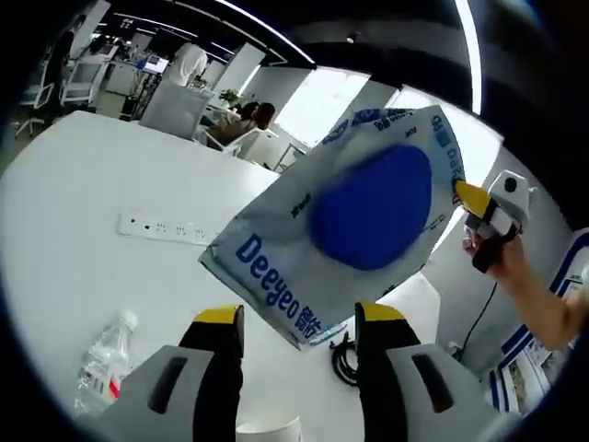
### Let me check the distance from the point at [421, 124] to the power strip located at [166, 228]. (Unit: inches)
It's about 16.3 inches.

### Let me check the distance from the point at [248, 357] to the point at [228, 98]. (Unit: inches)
It's about 145.1 inches.

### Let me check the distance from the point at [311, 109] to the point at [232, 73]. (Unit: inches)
It's about 112.0 inches.

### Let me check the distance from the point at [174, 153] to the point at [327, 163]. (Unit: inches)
It's about 26.2 inches.

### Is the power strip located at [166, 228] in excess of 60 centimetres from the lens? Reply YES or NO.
NO.

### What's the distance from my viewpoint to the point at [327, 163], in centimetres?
It's roughly 10.9 centimetres from the lens.

